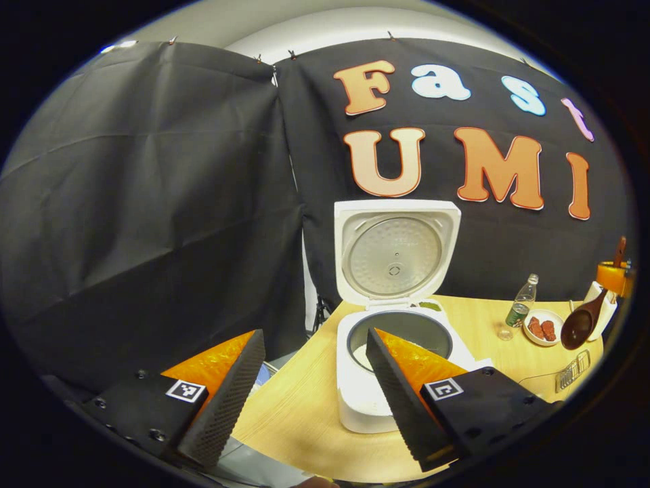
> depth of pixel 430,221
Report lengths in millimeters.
Somewhere near 343 millimeters.
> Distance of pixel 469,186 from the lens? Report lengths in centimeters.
60.2 centimeters, roughly.
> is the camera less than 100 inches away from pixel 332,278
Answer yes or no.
Yes.
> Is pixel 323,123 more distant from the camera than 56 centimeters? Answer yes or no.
Yes.
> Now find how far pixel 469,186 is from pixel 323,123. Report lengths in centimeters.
They're about 69.8 centimeters apart.
